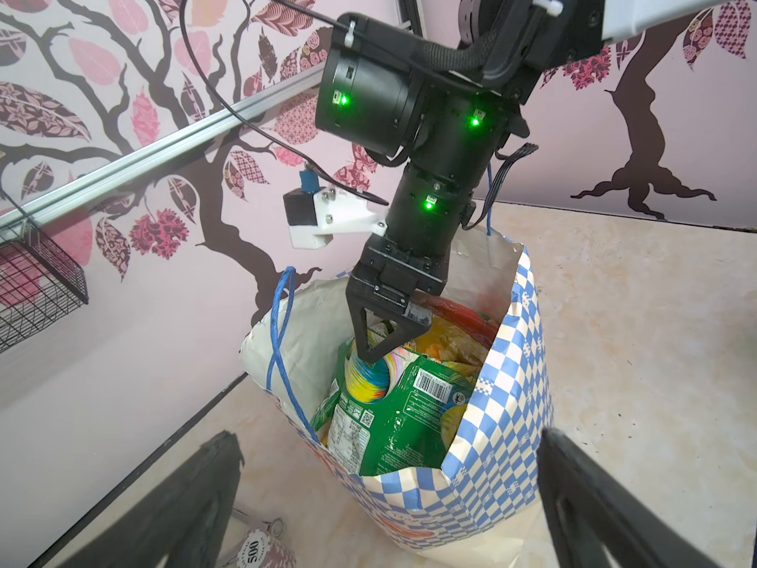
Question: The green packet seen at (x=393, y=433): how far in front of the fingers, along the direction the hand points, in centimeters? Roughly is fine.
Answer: approx. 15 centimeters

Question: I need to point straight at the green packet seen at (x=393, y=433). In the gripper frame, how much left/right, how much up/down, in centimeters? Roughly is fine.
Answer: right by 1 centimeter, then down by 18 centimeters

